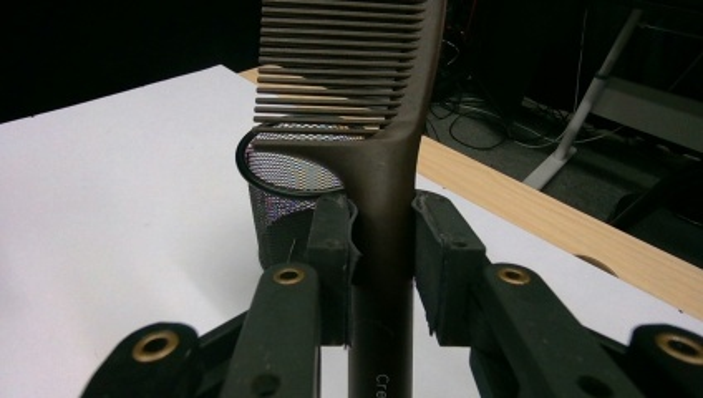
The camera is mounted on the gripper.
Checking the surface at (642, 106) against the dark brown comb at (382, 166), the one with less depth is the dark brown comb at (382, 166).
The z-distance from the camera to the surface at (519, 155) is 1589 mm.
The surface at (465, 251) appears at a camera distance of 72 mm.
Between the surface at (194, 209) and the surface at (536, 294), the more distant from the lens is the surface at (194, 209).
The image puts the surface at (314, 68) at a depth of 98 mm.
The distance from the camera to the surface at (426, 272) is 84 mm.
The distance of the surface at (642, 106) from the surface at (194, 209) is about 1519 mm.
